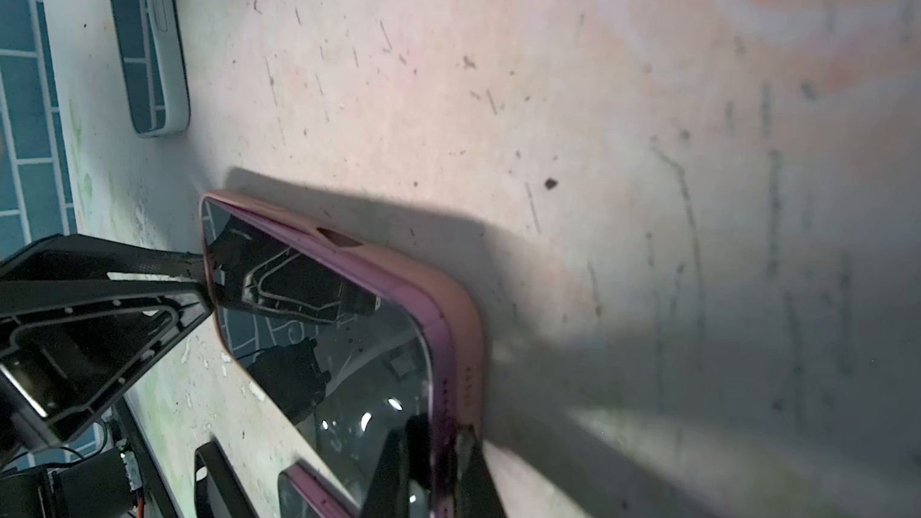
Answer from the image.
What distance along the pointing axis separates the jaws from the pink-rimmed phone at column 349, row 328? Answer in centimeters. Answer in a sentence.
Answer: Moving straight along its axis, the tool tip reaches the level of the pink-rimmed phone at column 349, row 328 after 2.7 cm.
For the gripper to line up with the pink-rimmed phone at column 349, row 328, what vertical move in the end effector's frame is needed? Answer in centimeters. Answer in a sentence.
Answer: Measured in the wrist cam image, the pink-rimmed phone at column 349, row 328's vertical distance from the end effector's aim line is 1.0 cm up.
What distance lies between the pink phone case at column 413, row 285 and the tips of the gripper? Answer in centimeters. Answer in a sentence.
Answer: The separation between the fingertips and the pink phone case at column 413, row 285 measures 3.5 cm.
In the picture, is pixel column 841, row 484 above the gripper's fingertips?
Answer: No.
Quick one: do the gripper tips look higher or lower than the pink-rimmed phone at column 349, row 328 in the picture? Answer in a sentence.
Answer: The gripper tips are lower in the picture.
